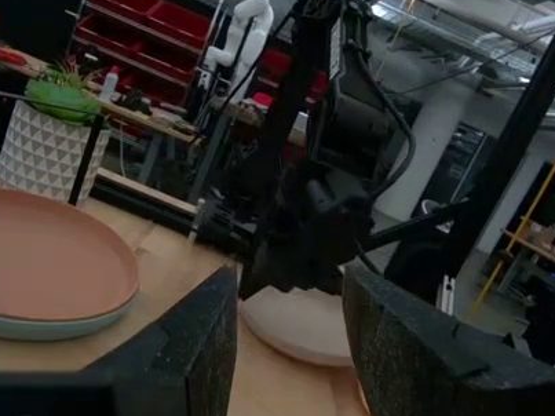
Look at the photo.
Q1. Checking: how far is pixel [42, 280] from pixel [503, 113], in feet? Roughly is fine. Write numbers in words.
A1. Eighteen feet.

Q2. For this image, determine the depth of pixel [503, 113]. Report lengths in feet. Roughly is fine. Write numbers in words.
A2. Sixteen feet.

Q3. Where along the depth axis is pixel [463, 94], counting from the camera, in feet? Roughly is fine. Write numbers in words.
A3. Sixteen feet.

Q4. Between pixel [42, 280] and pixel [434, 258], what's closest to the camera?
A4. Pixel [42, 280].

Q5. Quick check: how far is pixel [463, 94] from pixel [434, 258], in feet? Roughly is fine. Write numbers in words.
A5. Fifteen feet.

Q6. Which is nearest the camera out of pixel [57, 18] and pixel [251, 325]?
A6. Pixel [251, 325].

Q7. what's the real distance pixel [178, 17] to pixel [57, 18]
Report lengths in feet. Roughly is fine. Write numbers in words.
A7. Three feet.

